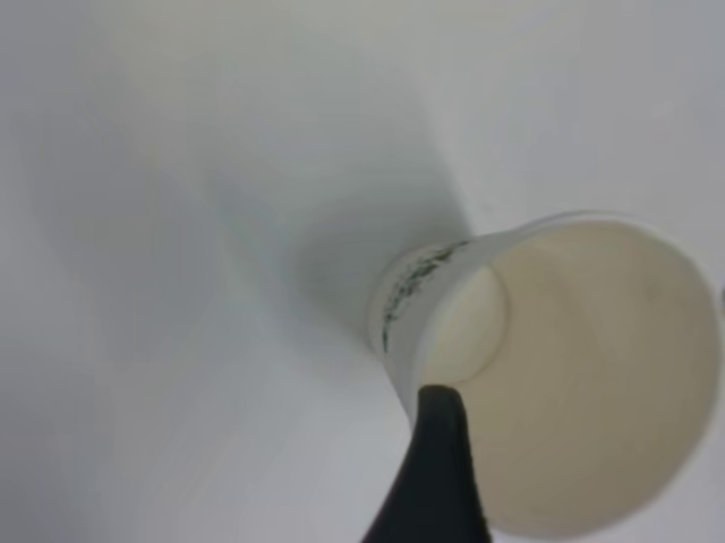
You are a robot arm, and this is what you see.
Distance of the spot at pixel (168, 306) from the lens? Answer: 278 millimeters
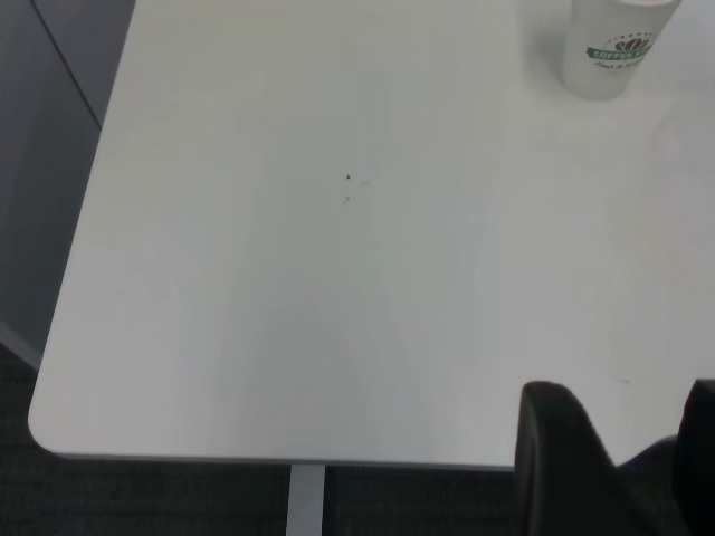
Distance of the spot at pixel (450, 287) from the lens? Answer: 515 millimeters
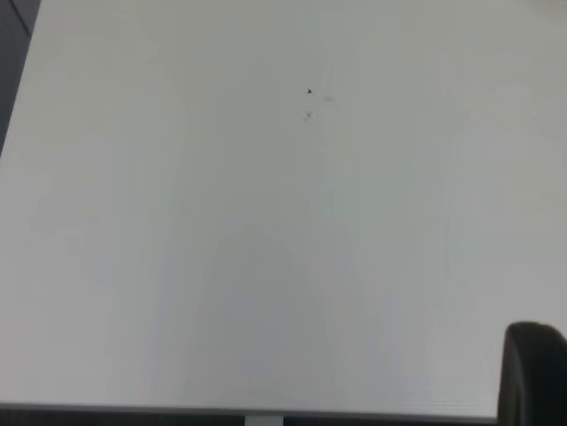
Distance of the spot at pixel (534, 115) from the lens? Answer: 540 millimeters
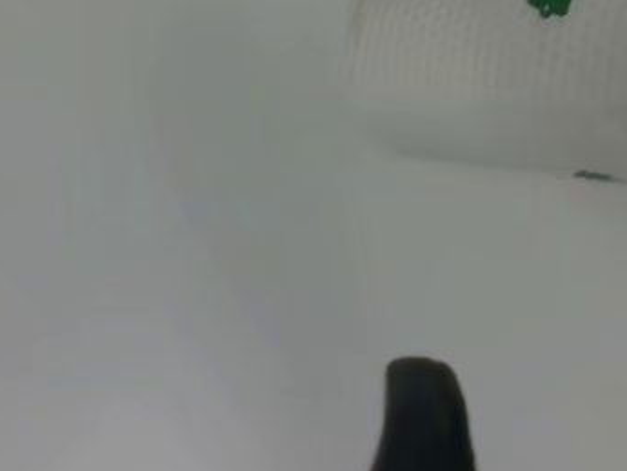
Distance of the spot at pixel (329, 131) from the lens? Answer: 354 millimeters
